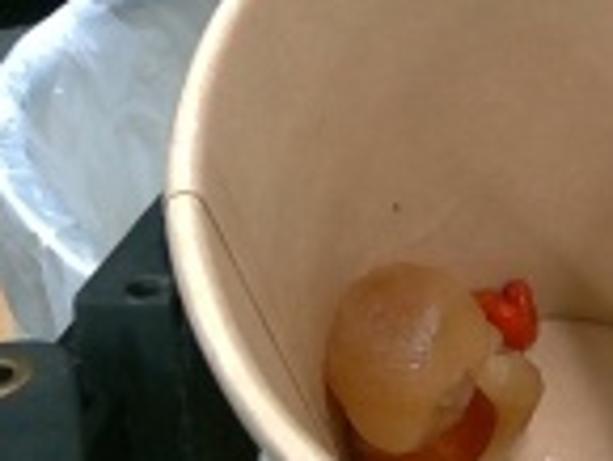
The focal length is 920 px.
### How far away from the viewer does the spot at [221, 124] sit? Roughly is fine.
Roughly 0.08 m.

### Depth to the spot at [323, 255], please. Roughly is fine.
Roughly 0.12 m.

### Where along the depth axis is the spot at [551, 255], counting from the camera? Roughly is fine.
Roughly 0.16 m.

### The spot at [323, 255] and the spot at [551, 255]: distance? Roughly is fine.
Roughly 0.06 m.

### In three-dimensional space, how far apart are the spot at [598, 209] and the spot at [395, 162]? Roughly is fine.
Roughly 0.04 m.

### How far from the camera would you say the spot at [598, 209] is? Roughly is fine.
Roughly 0.15 m.

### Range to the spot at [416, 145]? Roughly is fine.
Roughly 0.13 m.

